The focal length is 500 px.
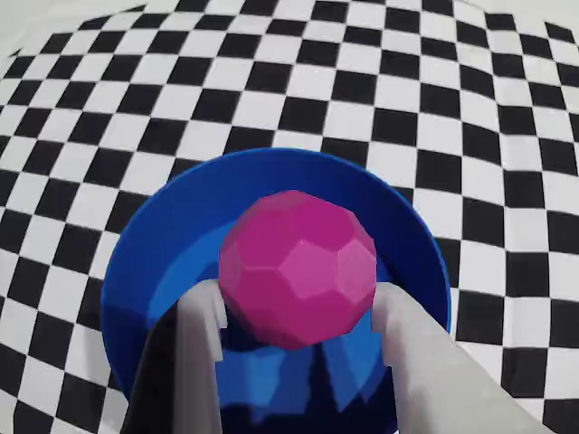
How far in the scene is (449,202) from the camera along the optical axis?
193mm

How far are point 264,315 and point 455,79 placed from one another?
0.549 feet

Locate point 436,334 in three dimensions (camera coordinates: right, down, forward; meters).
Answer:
(0.022, 0.024, 0.092)

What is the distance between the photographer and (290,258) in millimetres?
106

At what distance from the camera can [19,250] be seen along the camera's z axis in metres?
0.18

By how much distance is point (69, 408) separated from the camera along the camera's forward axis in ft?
0.48

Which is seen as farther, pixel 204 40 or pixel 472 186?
pixel 204 40

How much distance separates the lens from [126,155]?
0.662 feet

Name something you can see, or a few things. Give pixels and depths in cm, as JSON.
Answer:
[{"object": "ball", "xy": [298, 268], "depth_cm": 10.6}, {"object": "blue floor", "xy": [272, 381], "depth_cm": 15.8}]

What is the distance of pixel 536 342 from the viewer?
0.544ft

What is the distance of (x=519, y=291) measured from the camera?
177 millimetres

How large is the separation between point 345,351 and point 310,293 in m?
0.07

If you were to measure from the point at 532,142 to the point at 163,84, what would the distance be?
17.8cm

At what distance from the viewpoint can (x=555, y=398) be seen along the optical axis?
0.15m

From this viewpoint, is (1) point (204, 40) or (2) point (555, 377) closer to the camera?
(2) point (555, 377)

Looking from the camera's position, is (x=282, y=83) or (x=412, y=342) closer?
(x=412, y=342)

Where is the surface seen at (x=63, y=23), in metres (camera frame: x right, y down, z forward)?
(-0.167, -0.121, 0.251)

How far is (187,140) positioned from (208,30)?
0.07m
